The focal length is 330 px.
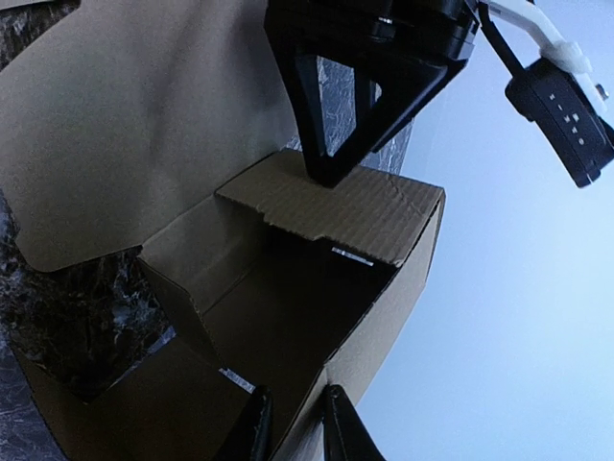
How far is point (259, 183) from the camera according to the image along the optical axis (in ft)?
0.547

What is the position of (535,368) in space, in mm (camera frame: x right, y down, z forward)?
(418, 241, 439)

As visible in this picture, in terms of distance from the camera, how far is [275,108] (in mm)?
185

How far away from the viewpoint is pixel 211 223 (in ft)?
0.544

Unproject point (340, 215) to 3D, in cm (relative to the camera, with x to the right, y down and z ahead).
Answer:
(1.8, -0.7, 14.2)

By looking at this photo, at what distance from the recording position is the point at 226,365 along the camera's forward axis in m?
0.142

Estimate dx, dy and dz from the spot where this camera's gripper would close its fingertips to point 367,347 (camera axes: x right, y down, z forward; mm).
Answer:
(26, -8, 25)

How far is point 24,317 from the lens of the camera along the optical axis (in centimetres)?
9.0

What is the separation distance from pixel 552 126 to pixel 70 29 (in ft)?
0.563

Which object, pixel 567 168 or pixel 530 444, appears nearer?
pixel 567 168

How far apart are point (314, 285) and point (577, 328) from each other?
547mm

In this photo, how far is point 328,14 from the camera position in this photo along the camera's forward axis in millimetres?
96

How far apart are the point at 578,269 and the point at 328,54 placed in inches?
22.53

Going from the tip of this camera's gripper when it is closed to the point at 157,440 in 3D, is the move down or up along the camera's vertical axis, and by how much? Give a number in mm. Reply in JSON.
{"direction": "down", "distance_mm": 37}

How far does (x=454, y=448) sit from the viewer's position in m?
0.487

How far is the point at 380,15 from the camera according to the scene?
0.087 meters

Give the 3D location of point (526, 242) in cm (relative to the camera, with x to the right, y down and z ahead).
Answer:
(38.4, 1.9, 46.2)

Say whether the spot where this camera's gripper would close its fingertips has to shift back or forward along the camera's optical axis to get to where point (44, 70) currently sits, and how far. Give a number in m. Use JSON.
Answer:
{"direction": "back", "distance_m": 0.021}

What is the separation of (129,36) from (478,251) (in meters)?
0.553

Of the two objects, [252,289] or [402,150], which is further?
[402,150]

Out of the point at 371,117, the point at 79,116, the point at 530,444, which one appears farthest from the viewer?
the point at 530,444

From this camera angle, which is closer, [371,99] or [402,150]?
[371,99]

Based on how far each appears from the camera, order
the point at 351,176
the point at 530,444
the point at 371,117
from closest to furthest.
the point at 371,117 < the point at 351,176 < the point at 530,444

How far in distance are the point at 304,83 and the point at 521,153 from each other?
20.38 inches

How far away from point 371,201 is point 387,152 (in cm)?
30.2

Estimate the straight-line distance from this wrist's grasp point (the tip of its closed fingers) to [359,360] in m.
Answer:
0.031

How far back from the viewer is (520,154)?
467 millimetres
